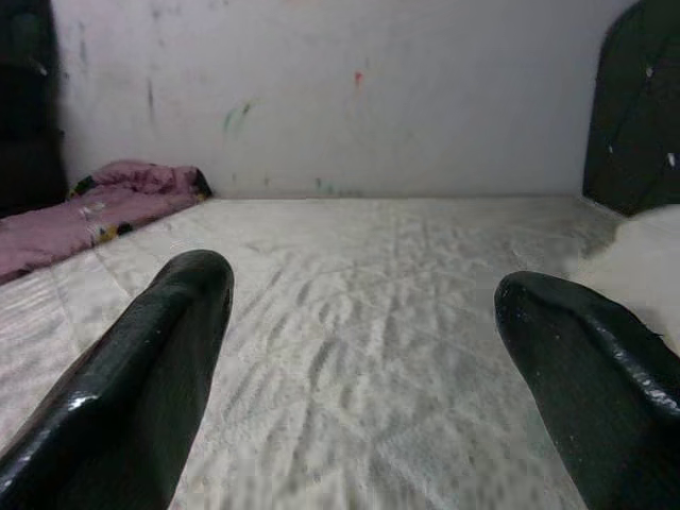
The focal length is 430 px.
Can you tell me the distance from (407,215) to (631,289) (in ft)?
2.397

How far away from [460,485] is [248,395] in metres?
0.227

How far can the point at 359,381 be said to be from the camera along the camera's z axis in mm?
475

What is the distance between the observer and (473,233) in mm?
1016

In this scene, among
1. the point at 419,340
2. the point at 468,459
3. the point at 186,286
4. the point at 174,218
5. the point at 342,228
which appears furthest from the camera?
the point at 174,218

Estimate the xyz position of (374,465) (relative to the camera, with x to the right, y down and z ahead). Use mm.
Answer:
(26, 178, 362)

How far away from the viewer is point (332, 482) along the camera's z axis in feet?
1.136

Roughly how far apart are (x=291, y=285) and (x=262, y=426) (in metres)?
0.348

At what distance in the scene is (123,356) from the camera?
0.061 m

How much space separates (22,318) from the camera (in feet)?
2.181

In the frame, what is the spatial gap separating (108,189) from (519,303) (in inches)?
65.91

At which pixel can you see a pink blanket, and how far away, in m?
(96, 197), 1.469 m

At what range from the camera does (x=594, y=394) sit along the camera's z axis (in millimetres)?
68

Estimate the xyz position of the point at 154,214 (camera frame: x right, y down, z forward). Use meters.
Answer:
(-0.548, -0.117, 1.251)

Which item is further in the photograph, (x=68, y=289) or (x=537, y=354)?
(x=68, y=289)

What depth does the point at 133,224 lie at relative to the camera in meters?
1.164

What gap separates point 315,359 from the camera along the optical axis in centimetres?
51.9

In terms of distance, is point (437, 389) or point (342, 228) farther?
point (342, 228)
